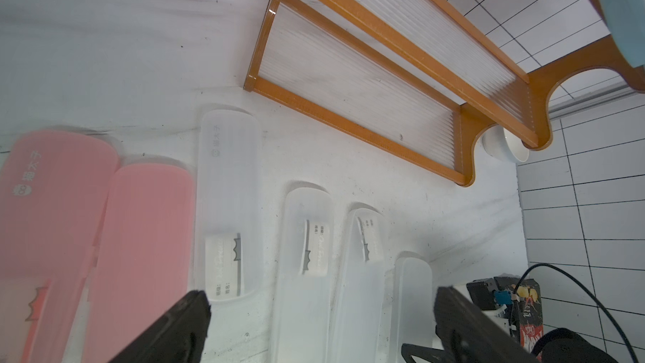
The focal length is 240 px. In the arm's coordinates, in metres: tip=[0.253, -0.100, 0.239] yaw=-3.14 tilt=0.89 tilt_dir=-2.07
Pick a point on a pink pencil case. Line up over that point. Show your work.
Pink pencil case: pixel (139, 281)
Where the gripper would land: (215, 257)
Offset right in the picture ≈ -0.070 m
Offset up in the picture ≈ -0.017 m
Picture right, in the arm's axes = (cos(yaw), sin(yaw)) = (cos(-3.14), sin(-3.14)) = (-1.000, -0.002)
Picture up, in the arm's axes = (-sin(yaw), cos(yaw)) = (0.002, -1.000)
Move = offset right × picture right + offset up × picture up = -0.070 × (-1.000, -0.002) + (-0.017) × (0.002, -1.000) = (0.070, 0.017) m
New position = tip + move = (0.253, -0.100) + (0.070, 0.017) = (0.323, -0.083) m
Distance to move = √(0.070² + 0.017²) = 0.072 m
Lined up before the move (within 0.02 m)? 0.072 ≥ 0.02, so no
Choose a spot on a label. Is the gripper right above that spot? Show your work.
Label: pixel (222, 245)
Where the gripper would land: (215, 257)
Offset right in the picture ≈ 0.007 m
Offset up in the picture ≈ 0.012 m
Picture right, in the arm's axes = (cos(yaw), sin(yaw)) = (cos(-3.14), sin(-3.14)) = (-1.000, -0.002)
Picture up, in the arm's axes = (-sin(yaw), cos(yaw)) = (0.002, -1.000)
Move = offset right × picture right + offset up × picture up = 0.007 × (-1.000, -0.002) + 0.012 × (0.002, -1.000) = (-0.007, -0.012) m
New position = tip + move = (0.253, -0.100) + (-0.007, -0.012) = (0.246, -0.112) m
Distance to move = √((-0.007)² + (-0.012)²) = 0.014 m
Lined up (within 0.02 m)? 0.014 < 0.02, so yes
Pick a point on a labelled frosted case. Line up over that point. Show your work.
Labelled frosted case: pixel (304, 282)
Where the gripper would land: (215, 257)
Offset right in the picture ≈ 0.116 m
Offset up in the picture ≈ -0.034 m
Picture right, in the arm's axes = (cos(yaw), sin(yaw)) = (cos(-3.14), sin(-3.14)) = (-1.000, -0.002)
Picture up, in the arm's axes = (-sin(yaw), cos(yaw)) = (0.002, -1.000)
Move = offset right × picture right + offset up × picture up = 0.116 × (-1.000, -0.002) + (-0.034) × (0.002, -1.000) = (-0.116, 0.034) m
New position = tip + move = (0.253, -0.100) + (-0.116, 0.034) = (0.137, -0.066) m
Distance to move = √((-0.116)² + 0.034²) = 0.121 m
Lined up before the move (within 0.02 m)? 0.121 ≥ 0.02, so no
